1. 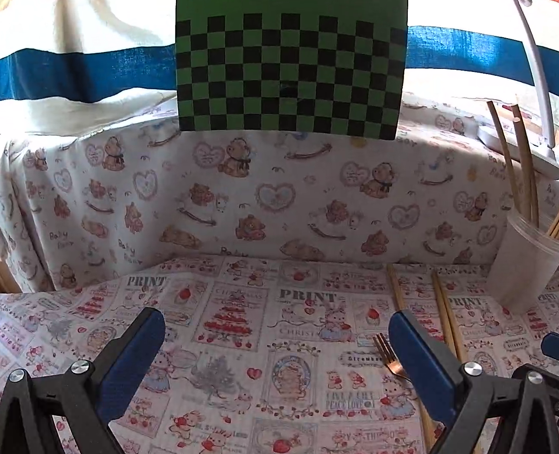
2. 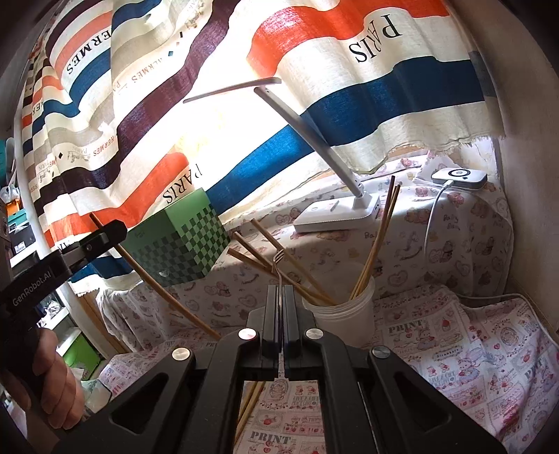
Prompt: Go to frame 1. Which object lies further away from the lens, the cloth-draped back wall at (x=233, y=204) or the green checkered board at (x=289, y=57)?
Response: The cloth-draped back wall

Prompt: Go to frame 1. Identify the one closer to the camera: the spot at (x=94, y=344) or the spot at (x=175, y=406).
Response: The spot at (x=175, y=406)

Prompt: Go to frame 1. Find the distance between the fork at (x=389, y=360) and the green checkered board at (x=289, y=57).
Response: 23.8 centimeters

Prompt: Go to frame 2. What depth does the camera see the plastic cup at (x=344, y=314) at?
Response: 22.6 centimeters

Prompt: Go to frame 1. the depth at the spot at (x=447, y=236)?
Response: 26.1 centimeters

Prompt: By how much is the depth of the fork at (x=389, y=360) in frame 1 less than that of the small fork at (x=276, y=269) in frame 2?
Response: 8.4 centimeters

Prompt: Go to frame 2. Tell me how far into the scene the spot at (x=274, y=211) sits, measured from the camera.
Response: 41.5 centimeters

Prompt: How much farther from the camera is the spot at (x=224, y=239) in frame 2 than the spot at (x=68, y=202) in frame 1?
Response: 17.6 centimeters

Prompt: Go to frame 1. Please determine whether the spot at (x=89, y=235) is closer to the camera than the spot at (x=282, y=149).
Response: No

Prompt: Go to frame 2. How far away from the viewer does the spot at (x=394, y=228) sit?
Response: 26.9 centimeters

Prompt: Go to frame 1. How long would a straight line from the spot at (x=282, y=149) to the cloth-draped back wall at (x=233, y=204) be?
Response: 7.1 centimeters

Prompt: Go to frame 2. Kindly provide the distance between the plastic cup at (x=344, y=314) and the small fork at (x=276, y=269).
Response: 9.9 centimeters

